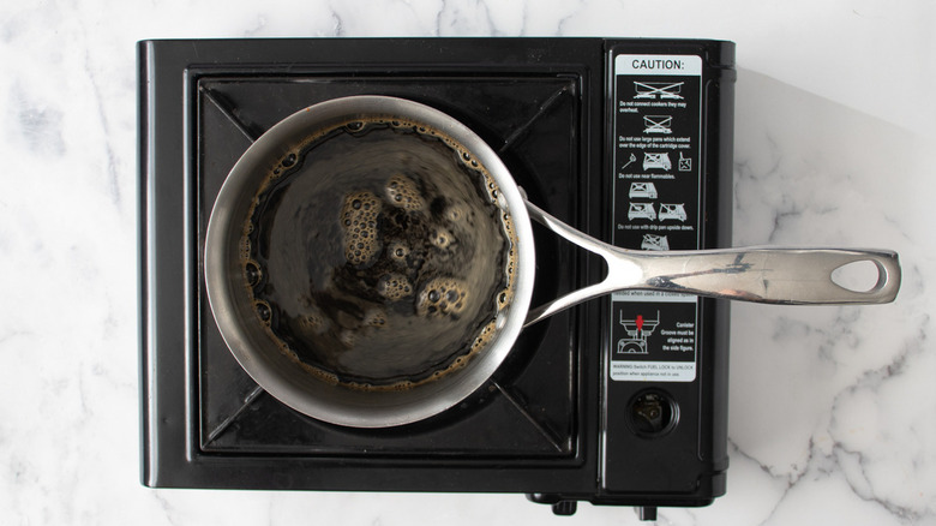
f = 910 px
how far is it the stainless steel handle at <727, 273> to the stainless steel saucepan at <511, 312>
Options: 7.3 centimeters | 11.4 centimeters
11.4 centimeters
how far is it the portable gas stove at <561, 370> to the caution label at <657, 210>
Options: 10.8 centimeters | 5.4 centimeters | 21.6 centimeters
10.8 centimeters
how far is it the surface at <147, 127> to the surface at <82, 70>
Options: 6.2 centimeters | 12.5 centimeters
12.5 centimeters
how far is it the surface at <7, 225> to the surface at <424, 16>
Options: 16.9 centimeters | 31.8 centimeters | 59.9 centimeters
31.8 centimeters
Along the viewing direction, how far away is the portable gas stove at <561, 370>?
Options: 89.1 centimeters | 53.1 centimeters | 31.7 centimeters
53.1 centimeters
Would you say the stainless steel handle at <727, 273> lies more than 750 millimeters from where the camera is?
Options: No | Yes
No
